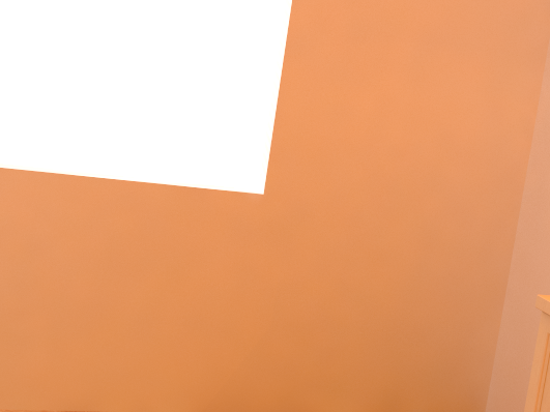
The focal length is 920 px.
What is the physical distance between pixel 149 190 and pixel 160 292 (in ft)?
1.31

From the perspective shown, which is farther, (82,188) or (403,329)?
(403,329)

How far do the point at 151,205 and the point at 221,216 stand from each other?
0.27 meters

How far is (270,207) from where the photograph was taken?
3.63 meters

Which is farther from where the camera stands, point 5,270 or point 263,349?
point 263,349

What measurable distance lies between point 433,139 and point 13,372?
1855 mm

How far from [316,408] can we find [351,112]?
1231 mm

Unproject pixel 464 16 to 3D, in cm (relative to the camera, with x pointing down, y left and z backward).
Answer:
(-78, -77, -368)

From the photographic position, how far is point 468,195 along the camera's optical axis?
384 centimetres

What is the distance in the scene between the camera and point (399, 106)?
3.68m

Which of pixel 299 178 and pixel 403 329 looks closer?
pixel 299 178

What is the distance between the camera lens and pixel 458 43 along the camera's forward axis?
369 cm

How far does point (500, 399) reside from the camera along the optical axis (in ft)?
12.9

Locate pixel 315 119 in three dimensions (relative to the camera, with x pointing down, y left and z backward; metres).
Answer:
(-0.34, -0.16, -3.60)

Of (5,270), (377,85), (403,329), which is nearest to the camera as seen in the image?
(5,270)

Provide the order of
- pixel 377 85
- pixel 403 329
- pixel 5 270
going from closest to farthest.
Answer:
pixel 5 270
pixel 377 85
pixel 403 329

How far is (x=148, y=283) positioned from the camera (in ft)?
11.7

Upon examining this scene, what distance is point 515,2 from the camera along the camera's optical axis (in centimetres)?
372

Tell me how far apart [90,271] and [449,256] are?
1467mm

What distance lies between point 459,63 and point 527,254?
2.80ft

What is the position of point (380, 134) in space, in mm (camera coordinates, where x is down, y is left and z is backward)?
(-291, -427, -3683)

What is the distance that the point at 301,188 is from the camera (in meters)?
3.64

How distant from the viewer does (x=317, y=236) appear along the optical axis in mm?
3701
